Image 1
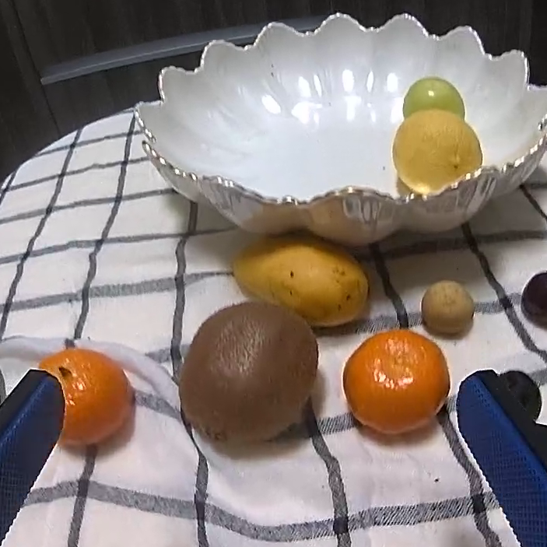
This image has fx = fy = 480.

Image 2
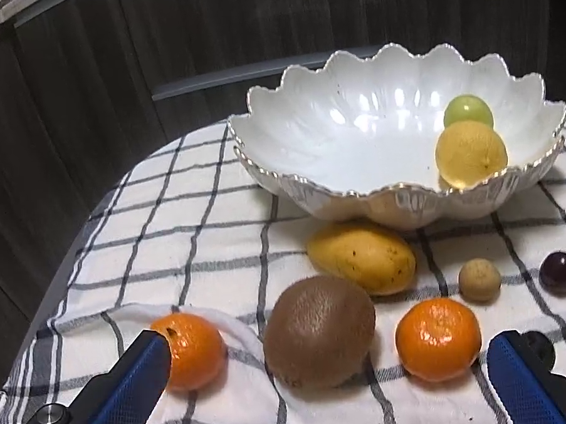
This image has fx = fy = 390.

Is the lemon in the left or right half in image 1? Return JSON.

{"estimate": "right"}

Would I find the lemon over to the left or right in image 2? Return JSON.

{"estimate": "right"}

